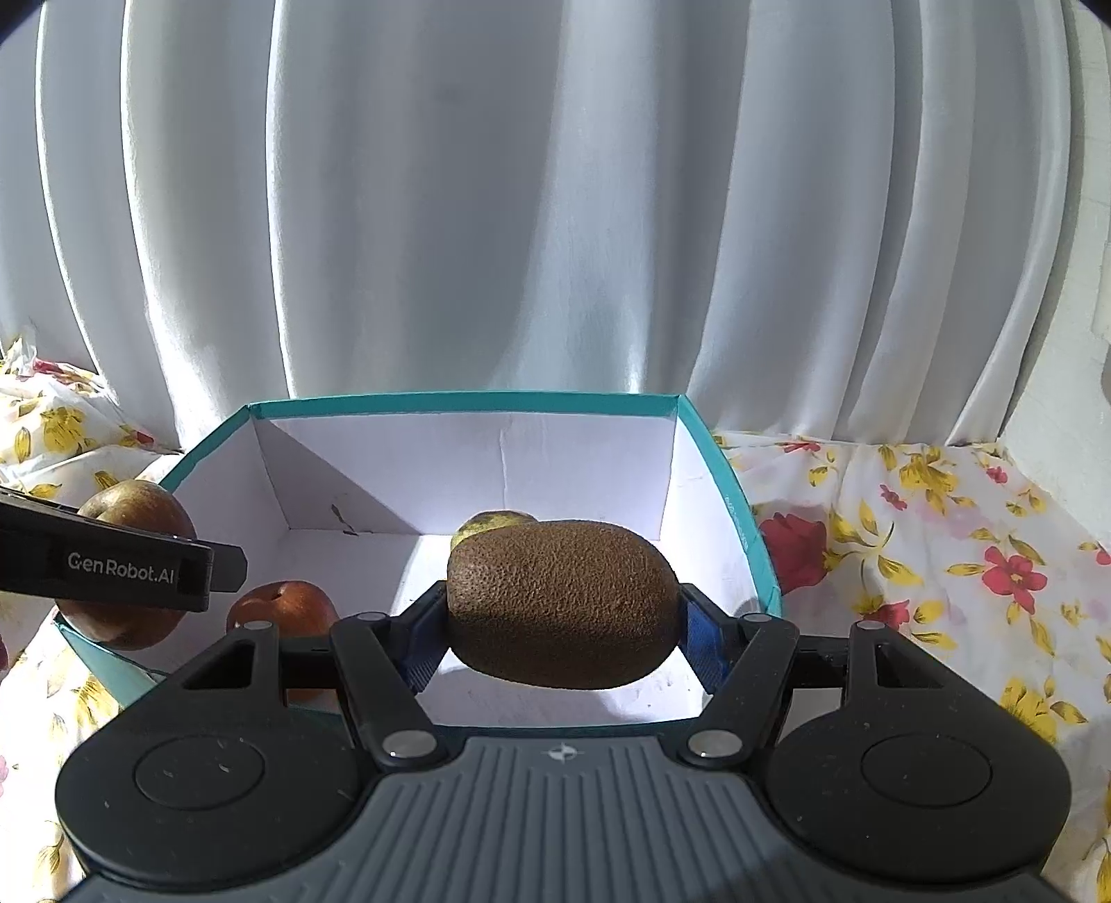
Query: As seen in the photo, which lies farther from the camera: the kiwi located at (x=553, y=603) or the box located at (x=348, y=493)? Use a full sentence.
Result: From the camera's viewpoint, the farther of the kiwi located at (x=553, y=603) and the box located at (x=348, y=493) is the box.
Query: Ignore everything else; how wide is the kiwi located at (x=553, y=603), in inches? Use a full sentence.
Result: The width across the kiwi located at (x=553, y=603) works out to 2 in.
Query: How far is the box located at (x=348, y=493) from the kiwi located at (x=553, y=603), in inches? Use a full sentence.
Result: The vector from the box located at (x=348, y=493) to the kiwi located at (x=553, y=603) has a length of 10 in.
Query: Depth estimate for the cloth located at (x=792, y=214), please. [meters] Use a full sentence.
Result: From the lens, the cloth located at (x=792, y=214) is about 0.32 m away.
